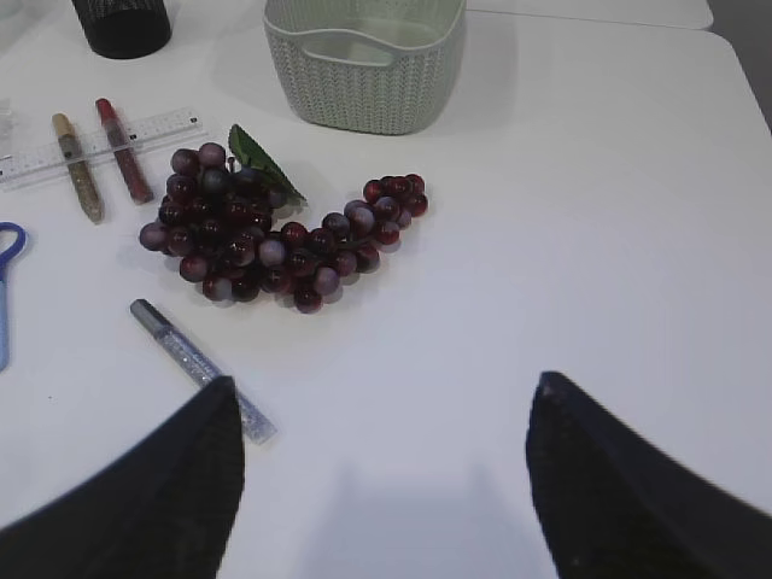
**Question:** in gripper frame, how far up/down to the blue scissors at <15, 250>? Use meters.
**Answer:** 0.088 down

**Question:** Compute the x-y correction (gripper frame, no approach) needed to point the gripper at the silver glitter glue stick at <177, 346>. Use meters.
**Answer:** 0.122 to the left, then 0.121 down

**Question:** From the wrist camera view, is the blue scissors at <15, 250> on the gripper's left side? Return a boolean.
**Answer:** true

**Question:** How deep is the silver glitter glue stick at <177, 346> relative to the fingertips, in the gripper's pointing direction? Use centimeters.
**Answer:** 21.4

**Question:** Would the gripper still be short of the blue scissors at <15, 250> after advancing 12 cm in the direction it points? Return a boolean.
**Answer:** true

